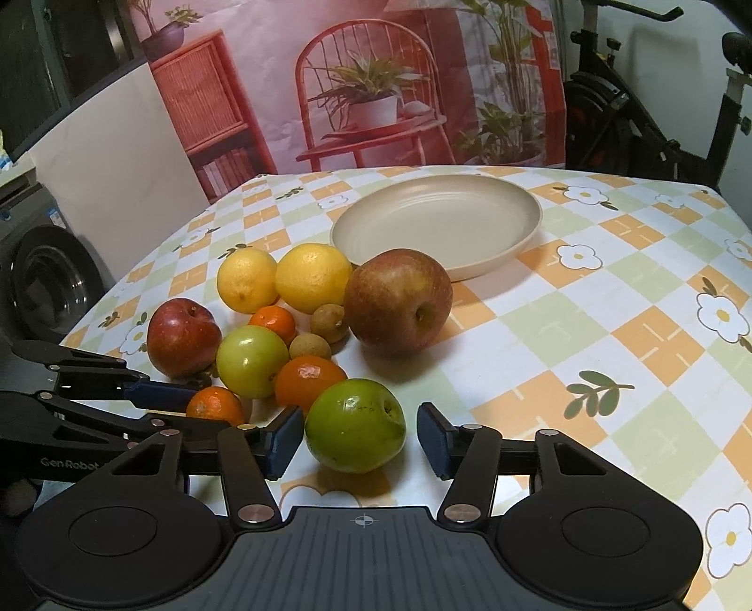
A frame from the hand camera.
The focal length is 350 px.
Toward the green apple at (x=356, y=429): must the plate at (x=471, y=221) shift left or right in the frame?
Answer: left
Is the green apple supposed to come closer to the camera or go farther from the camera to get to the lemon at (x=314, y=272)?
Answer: farther
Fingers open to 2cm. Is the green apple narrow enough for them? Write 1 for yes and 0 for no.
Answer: 0
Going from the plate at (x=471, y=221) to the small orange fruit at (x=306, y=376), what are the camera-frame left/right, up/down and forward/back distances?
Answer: 13.8cm left / 13.1cm down / 13.1cm back
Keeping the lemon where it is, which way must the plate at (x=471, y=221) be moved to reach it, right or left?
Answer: left
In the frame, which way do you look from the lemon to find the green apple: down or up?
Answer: down
